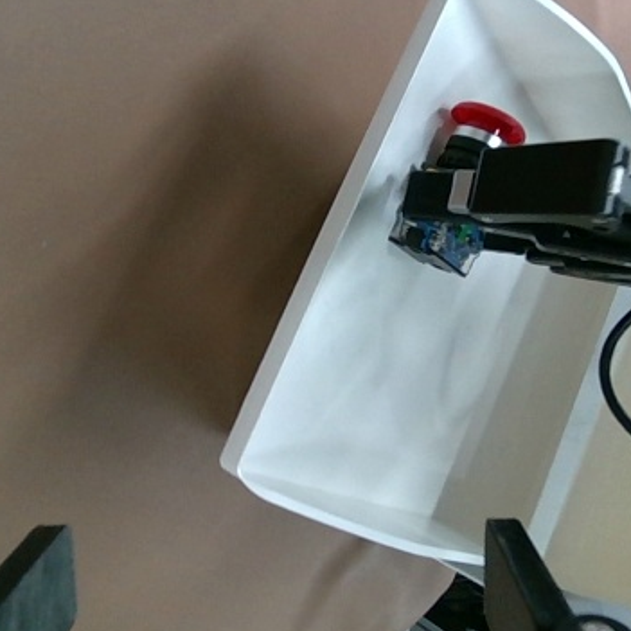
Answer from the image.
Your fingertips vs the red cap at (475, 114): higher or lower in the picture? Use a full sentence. The fingertips are lower in the picture.
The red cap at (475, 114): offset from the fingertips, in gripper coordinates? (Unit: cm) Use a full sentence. In the gripper frame, the offset from the fingertips to the red cap at (475, 114) is 8.2 centimetres to the right, 12.4 centimetres up and 18.7 centimetres forward.
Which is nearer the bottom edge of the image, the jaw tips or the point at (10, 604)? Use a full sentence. The point at (10, 604) is closer to the bottom edge than the jaw tips.
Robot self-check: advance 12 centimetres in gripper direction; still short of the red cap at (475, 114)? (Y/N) Y
